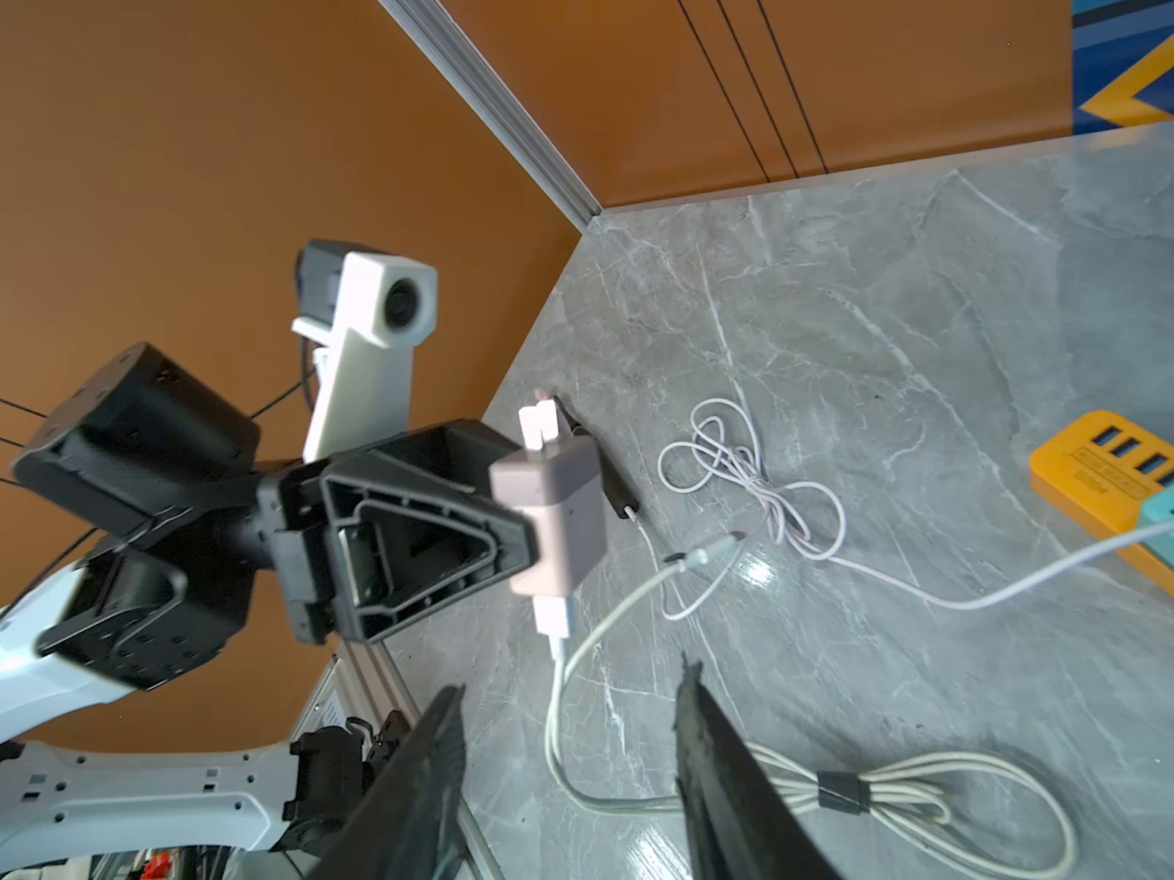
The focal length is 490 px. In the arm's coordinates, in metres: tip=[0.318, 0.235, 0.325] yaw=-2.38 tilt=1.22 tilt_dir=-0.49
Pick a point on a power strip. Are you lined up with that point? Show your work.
Power strip: at (1103, 466)
Spot straight below the gripper: (921, 790)
Error right in the image ≈ 0.144 m
Error up in the image ≈ 0.134 m
Image right, in the arm's axes = (cos(yaw), sin(yaw)) = (cos(-2.38), sin(-2.38)) = (-0.724, -0.690)
Image up, in the arm's axes = (-sin(yaw), cos(yaw)) = (0.690, -0.724)
Move = error right × image right + error up × image up = 0.144 × (-0.724, -0.690) + 0.134 × (0.690, -0.724) = (-0.012, -0.196) m
Goal = tip + move = (0.318, 0.235) + (-0.012, -0.196) = (0.306, 0.039) m
Distance to move = √((-0.012)² + (-0.196)²) = 0.196 m
Lined up (within 0.02 m)? 0.196 ≥ 0.02, so no
